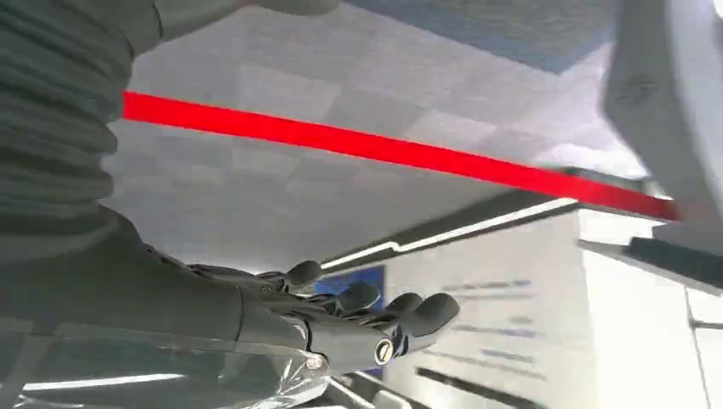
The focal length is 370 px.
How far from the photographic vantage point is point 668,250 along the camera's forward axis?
80.5cm

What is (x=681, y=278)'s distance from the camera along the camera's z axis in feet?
2.218

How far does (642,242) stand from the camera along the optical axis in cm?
84.7
